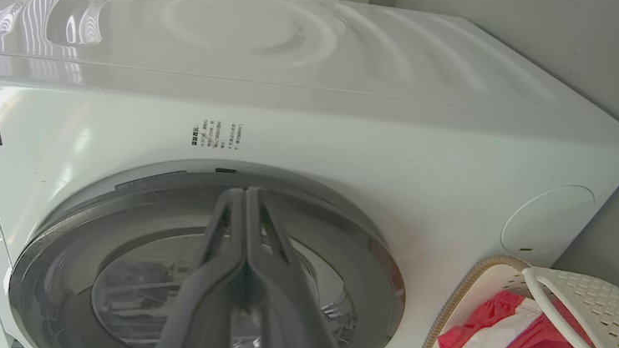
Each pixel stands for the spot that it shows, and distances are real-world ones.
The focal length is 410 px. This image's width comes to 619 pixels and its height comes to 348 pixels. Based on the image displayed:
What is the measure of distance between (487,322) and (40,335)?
55.1 cm

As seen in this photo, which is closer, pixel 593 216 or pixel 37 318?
pixel 37 318

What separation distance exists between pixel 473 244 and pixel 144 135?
1.333 ft

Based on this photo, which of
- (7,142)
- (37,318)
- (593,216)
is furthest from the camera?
(593,216)

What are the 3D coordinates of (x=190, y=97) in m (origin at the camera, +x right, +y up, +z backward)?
(-0.109, 0.071, -0.362)

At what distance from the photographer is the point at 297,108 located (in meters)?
0.388

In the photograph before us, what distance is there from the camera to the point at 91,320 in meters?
0.499

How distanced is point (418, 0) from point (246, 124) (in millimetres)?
832

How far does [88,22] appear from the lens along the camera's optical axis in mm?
454

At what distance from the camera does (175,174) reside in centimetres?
38.3

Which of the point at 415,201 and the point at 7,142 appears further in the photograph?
the point at 415,201

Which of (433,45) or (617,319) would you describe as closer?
(617,319)

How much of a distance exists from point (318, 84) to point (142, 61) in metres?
0.186

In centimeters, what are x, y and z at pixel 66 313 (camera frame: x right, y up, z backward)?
(-30.0, -17.5, -46.4)

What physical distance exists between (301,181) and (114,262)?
0.245 m

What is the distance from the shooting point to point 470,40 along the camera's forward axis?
728mm

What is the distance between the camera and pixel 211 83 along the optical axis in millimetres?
389

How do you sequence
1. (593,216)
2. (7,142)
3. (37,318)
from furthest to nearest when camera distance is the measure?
(593,216) > (37,318) > (7,142)

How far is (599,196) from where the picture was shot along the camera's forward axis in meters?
0.526

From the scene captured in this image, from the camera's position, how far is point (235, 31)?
1.743 feet

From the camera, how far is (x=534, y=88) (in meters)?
0.560

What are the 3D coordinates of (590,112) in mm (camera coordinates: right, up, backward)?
(319, 72, -529)
